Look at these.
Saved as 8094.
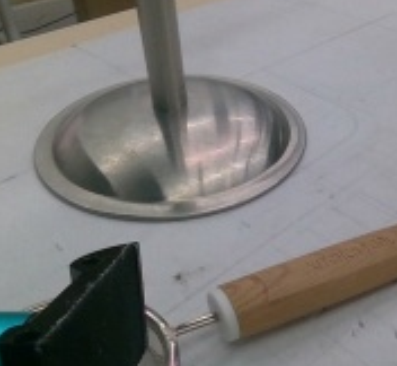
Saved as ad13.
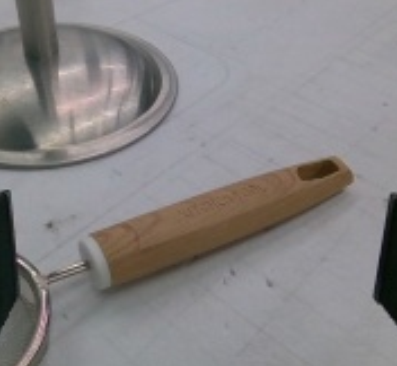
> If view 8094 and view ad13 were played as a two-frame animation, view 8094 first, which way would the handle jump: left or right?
left
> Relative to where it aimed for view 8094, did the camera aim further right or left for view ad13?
right
